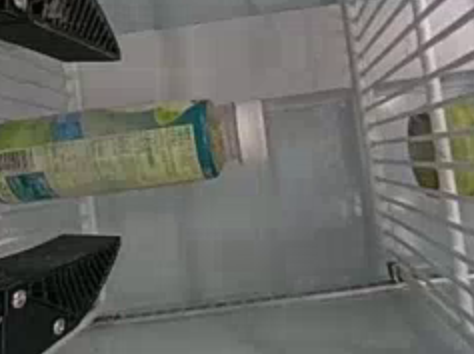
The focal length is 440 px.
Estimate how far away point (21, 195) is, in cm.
27.5
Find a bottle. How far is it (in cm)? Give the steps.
Position in the image: (91, 153)
Edges: (102, 110), (112, 190)
Apparent span = sqrt((112 - 102)^2 + (190 - 110)^2) = 81 px
Real span ≈ 5.1 cm
Distance from the camera = focal length * real span / apparent span = 440 * 5.1 / 81 = 27.7 cm
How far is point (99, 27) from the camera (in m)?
0.183
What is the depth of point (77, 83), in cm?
42.8
